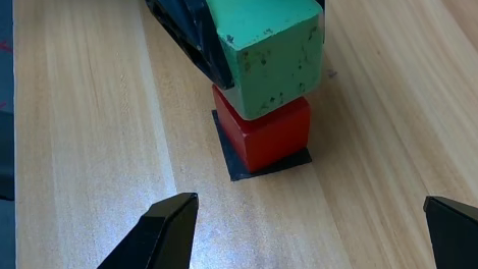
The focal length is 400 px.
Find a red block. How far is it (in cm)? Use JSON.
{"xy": [275, 136], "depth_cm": 21.7}
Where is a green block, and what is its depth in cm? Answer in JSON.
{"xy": [266, 18], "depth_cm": 16.2}
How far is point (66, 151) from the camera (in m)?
0.25
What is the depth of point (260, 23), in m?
0.16
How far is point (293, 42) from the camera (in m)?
0.17
